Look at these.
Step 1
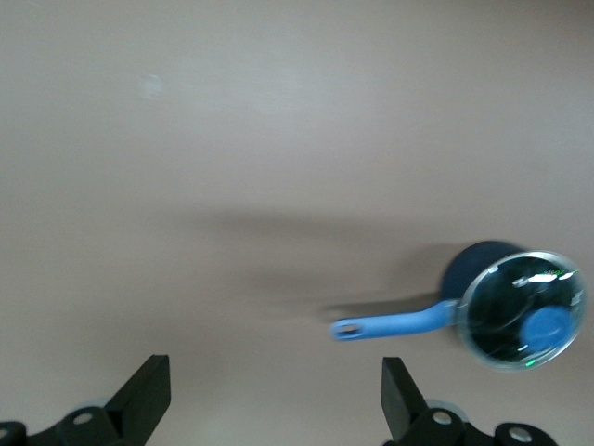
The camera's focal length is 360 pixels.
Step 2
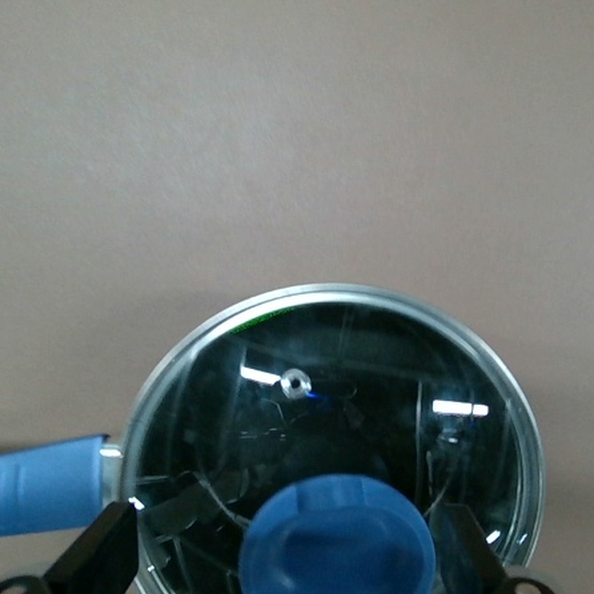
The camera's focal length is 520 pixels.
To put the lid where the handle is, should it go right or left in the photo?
left

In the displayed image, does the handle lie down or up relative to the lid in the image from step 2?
down

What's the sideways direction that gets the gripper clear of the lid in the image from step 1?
left

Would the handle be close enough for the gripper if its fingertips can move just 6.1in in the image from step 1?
no

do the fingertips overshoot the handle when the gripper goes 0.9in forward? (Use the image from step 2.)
no

